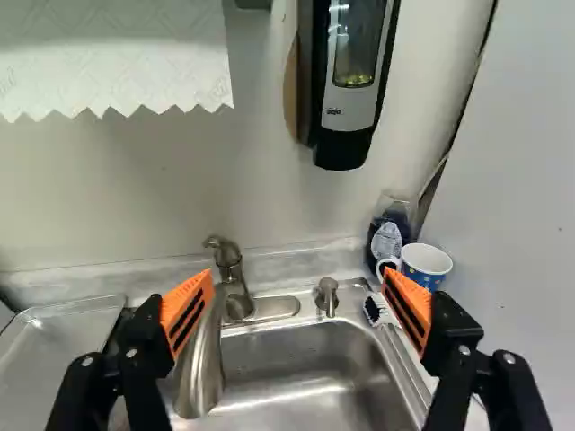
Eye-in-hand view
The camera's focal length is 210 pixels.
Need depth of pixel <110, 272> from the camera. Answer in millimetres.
Relative to the camera, pixel <110, 272> sits at a depth of 457 mm.
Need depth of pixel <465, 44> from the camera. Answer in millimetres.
Relative to the camera, pixel <465, 44> sits at a depth of 334 mm.
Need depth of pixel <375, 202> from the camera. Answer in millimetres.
Relative to the camera, pixel <375, 202> sits at a depth of 494 mm.
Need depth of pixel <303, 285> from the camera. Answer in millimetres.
Relative to the camera, pixel <303, 285> sits at a depth of 534 mm.
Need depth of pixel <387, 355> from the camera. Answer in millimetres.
Relative to the camera, pixel <387, 355> sits at a depth of 395 mm.
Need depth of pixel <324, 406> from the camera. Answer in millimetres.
Relative to the camera, pixel <324, 406> sits at a depth of 482 mm.
